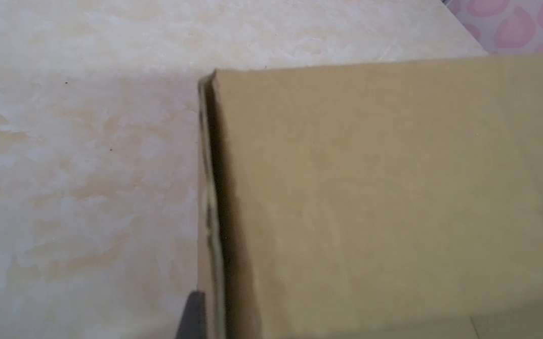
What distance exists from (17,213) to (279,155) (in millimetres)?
254

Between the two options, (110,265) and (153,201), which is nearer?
(110,265)

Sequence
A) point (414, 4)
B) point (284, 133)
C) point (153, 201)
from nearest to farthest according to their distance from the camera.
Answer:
point (284, 133)
point (153, 201)
point (414, 4)

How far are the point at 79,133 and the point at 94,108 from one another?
0.029 meters

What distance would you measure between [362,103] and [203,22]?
383 millimetres

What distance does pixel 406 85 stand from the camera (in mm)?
74

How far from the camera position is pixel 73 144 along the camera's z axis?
0.880 feet

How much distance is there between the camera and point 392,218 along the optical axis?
6.0 cm

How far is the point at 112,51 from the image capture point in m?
0.327

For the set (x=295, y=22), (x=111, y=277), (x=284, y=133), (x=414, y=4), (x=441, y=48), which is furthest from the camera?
(x=414, y=4)

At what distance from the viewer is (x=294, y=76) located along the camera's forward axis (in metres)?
0.073

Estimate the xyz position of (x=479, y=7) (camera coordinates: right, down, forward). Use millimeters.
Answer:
(381, -288, 681)

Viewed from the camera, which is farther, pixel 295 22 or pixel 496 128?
pixel 295 22

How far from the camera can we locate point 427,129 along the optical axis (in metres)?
0.070

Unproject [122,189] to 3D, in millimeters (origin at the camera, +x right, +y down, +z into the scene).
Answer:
(-124, 16, 270)

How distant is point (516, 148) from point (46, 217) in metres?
0.272

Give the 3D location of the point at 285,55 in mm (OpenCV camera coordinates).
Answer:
(15, -137, 430)

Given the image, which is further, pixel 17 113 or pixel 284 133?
pixel 17 113

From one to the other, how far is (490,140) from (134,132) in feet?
0.926

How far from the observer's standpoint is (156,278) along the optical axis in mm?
254

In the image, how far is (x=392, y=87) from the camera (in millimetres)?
74

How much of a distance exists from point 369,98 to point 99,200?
0.813ft

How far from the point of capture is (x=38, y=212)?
0.777 feet
